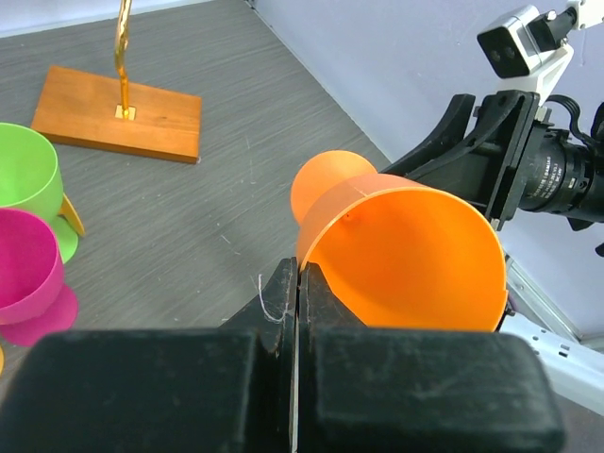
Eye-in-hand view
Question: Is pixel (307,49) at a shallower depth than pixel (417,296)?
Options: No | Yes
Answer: No

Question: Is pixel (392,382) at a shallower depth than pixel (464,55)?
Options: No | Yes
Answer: Yes

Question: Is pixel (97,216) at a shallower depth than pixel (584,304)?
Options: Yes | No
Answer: Yes

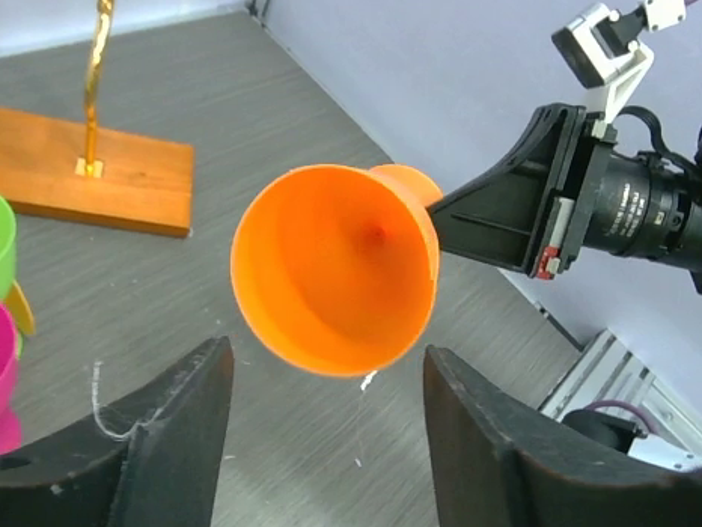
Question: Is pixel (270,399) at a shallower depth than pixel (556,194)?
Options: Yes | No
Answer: No

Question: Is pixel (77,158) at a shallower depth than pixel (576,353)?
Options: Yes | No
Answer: Yes

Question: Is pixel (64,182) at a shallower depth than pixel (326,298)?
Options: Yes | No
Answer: No

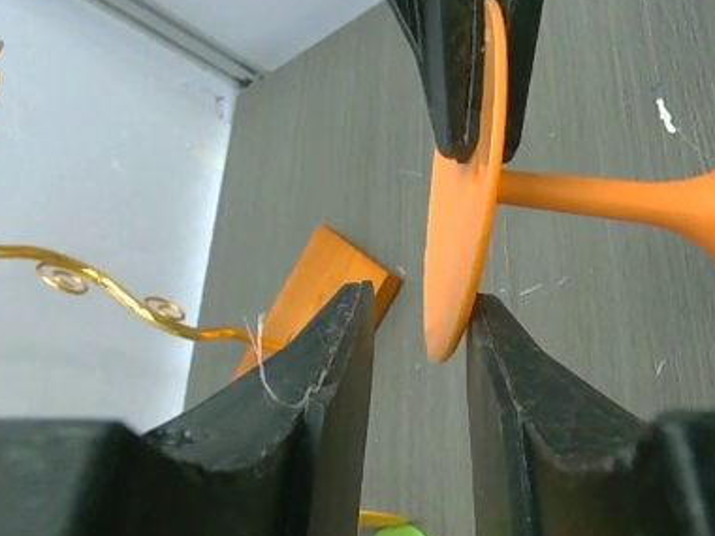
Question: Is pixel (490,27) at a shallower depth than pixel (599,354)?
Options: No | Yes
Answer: Yes

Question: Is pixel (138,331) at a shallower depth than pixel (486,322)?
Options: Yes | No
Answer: No

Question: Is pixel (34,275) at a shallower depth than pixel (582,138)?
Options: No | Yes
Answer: No

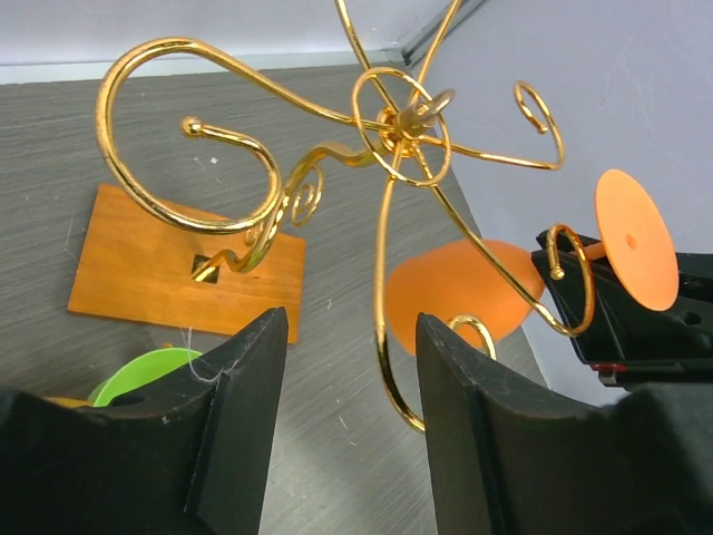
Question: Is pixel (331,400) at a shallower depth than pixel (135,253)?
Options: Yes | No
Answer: No

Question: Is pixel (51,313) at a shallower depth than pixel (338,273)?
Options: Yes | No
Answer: Yes

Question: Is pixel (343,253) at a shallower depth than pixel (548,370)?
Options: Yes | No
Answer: Yes

